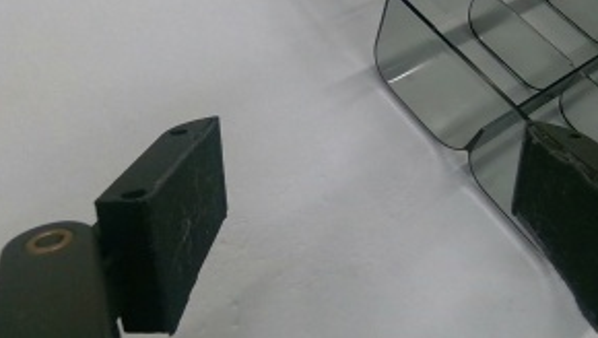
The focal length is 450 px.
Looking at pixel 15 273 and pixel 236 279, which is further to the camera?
pixel 236 279

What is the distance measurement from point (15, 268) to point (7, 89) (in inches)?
5.45

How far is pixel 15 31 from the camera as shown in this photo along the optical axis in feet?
0.642

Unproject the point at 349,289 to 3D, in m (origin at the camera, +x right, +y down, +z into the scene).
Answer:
(0.017, 0.041, 0.152)

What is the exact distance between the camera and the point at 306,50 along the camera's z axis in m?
0.202

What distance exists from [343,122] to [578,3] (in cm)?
16.3

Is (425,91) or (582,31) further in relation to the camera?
(582,31)

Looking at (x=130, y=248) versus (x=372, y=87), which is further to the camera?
(x=372, y=87)

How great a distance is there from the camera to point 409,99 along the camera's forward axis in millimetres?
189

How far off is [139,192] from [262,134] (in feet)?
0.337

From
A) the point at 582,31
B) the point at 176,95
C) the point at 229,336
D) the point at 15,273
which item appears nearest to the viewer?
the point at 15,273

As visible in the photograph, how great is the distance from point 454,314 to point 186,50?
0.151 metres

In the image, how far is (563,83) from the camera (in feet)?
0.602

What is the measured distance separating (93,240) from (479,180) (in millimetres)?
142

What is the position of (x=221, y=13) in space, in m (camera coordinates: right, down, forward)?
(-0.035, -0.072, 0.209)

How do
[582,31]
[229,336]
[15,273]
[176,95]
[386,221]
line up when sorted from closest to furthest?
[15,273], [229,336], [386,221], [176,95], [582,31]

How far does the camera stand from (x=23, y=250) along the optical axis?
0.075 m

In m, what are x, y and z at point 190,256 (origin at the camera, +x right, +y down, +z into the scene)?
(-0.022, 0.018, 0.094)

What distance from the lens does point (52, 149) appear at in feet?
0.559

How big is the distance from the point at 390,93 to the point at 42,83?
0.461 feet

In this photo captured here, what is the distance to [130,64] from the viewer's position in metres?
0.191

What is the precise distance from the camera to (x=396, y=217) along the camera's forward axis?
0.165 meters

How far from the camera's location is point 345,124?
0.184 metres
